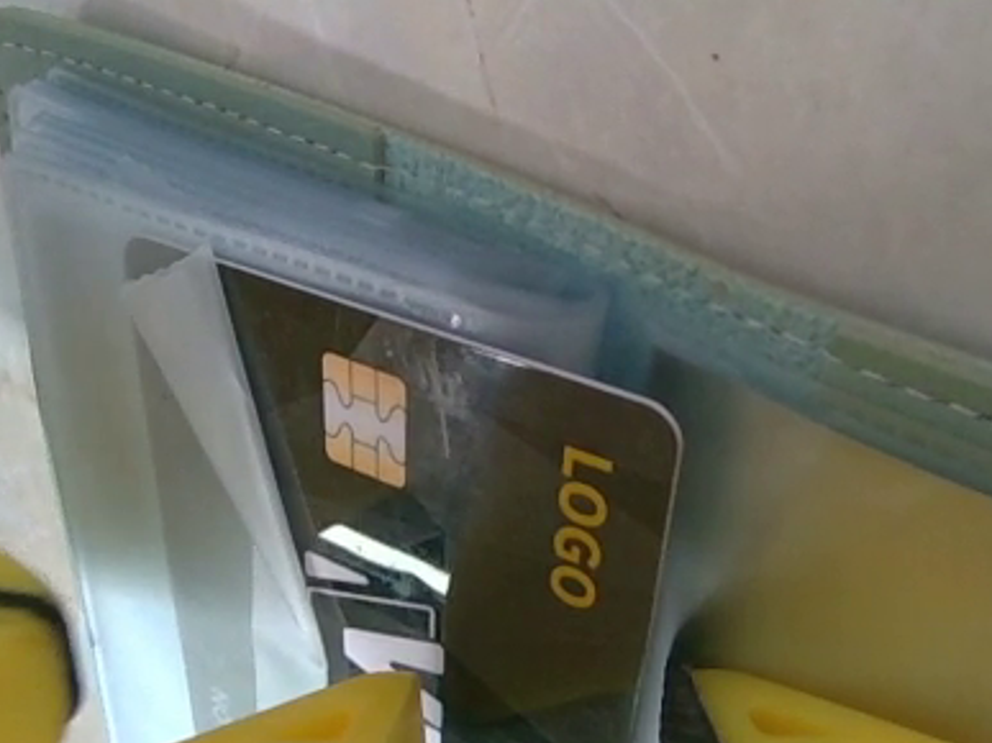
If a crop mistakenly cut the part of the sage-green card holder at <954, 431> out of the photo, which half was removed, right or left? right
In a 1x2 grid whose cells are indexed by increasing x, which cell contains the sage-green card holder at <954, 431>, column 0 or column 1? column 1
